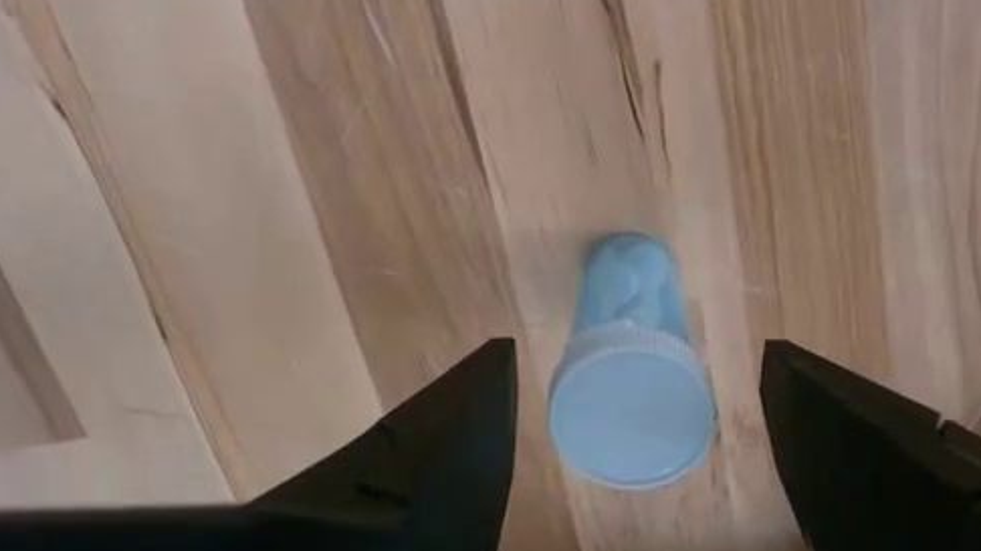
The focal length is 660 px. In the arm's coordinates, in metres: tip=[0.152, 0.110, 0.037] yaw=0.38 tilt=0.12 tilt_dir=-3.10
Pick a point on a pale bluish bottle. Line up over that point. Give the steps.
Pale bluish bottle: pixel (630, 400)
Going straight down, the gripper lands at: (651, 362)
Offset right in the picture: about -0.003 m
Offset up in the picture: about -0.002 m
Picture right, in the arm's axes = (cos(yaw), sin(yaw)) = (cos(0.38), sin(0.38)) = (0.929, 0.371)
Picture up, in the arm's axes = (-sin(yaw), cos(yaw)) = (-0.371, 0.929)
Move = offset right * picture right + offset up * picture up = -0.003 * (0.929, 0.371) + (-0.002) * (-0.371, 0.929) = (-0.002, -0.003) m
Goal = tip + move = (0.152, 0.110) + (-0.002, -0.003) = (0.150, 0.107) m
Distance to move = sqrt((-0.002)^2 + (-0.003)^2) = 0.004 m
Lined up before the move (within 0.02 m)? 0.004 < 0.02, so yes
